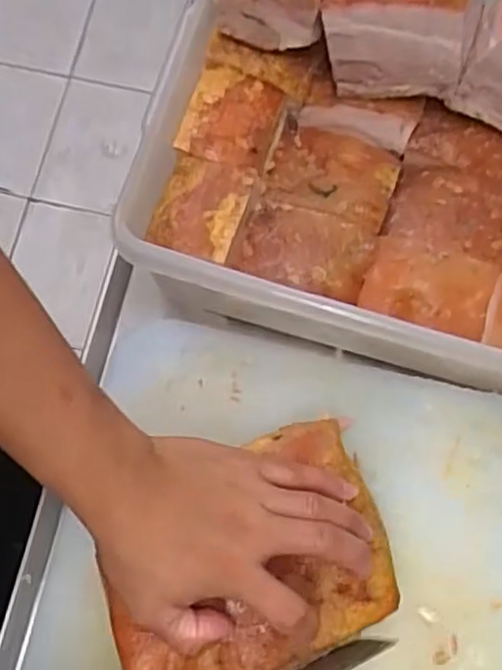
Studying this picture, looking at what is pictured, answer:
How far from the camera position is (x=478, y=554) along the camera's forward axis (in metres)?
0.434

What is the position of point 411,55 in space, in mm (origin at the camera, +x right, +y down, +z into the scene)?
(104, -174, 477)

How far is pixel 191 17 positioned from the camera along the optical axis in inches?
19.41

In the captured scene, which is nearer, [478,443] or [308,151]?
[478,443]

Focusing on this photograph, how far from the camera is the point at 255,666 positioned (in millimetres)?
364

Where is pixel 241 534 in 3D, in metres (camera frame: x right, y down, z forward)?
(-0.005, 0.108, 0.352)

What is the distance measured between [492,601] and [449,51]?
0.353 meters

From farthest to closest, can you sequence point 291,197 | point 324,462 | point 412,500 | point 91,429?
point 291,197 → point 412,500 → point 324,462 → point 91,429

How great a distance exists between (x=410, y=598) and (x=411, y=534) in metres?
0.043

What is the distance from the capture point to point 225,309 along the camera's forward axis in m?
0.506

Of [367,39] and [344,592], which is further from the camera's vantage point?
[367,39]

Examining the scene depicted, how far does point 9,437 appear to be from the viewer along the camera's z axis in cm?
32.9

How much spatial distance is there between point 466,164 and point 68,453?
34.7 cm

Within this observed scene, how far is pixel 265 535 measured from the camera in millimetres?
354

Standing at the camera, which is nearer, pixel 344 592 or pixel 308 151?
pixel 344 592

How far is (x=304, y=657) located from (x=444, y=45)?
15.29 inches

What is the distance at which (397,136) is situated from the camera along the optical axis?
0.512 m

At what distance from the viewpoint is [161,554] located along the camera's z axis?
0.343 m

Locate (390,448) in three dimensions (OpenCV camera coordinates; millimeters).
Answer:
(96, 80, 460)

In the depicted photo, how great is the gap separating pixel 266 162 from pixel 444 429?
22.4cm

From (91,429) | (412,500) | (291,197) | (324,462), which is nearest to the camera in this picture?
(91,429)

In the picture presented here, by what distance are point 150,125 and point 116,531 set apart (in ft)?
0.856

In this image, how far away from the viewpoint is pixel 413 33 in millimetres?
466
